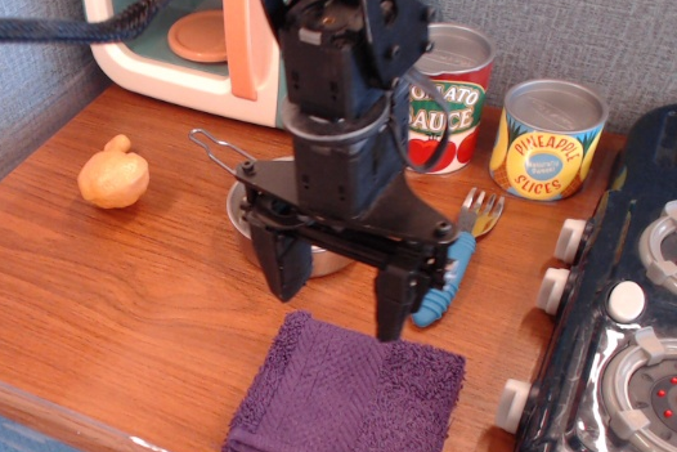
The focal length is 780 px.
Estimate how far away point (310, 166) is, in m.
0.301
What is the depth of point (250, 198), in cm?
35.0
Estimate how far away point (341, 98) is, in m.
0.268
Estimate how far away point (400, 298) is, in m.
0.319
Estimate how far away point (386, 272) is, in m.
0.313
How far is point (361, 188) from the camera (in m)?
0.301
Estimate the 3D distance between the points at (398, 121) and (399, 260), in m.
0.055
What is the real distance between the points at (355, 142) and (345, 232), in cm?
5.6
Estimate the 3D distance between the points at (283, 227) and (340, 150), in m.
0.065
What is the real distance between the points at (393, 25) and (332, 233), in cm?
9.8
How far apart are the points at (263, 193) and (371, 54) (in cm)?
10.2
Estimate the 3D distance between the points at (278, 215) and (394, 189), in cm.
5.4
